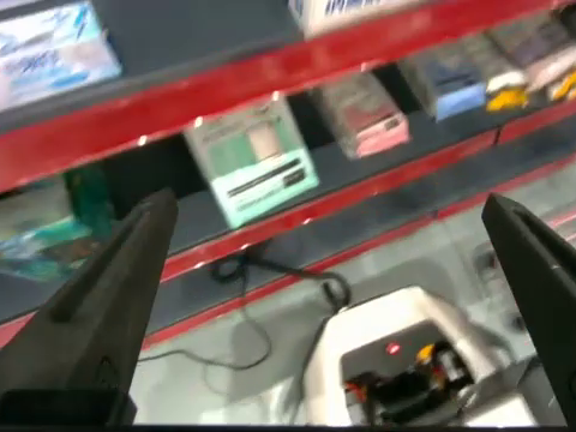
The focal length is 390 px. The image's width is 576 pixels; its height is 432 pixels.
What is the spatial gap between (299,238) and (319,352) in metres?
0.307

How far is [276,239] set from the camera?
1.053 meters

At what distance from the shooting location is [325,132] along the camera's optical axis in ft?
2.446

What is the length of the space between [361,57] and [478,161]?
3.174 ft

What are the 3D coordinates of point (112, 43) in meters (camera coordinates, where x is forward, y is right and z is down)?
(0.313, -0.136, -0.134)

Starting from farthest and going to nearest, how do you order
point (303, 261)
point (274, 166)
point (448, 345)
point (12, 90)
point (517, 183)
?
point (517, 183), point (303, 261), point (448, 345), point (274, 166), point (12, 90)

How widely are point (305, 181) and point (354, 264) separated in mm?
546

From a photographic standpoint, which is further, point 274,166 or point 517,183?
point 517,183

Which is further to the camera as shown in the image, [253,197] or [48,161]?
[253,197]

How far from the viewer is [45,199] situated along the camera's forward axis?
0.480m

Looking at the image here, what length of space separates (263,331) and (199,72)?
2.881 ft

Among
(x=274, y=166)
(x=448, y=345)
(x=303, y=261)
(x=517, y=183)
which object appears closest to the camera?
(x=274, y=166)

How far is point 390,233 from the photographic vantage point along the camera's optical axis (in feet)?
3.665

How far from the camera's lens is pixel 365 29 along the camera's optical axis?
1.098 feet

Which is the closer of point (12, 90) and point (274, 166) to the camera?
point (12, 90)

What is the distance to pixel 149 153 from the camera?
0.723m

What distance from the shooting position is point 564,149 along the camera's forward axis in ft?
3.984

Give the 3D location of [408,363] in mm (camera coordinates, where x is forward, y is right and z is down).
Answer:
(912, 289, 349)

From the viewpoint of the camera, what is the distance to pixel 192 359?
1.043 m

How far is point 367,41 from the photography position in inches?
13.54

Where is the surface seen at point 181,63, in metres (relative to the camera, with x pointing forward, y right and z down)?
(0.307, -0.081, -0.117)

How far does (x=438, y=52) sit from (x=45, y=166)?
2.409ft

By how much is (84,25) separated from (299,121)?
0.502m
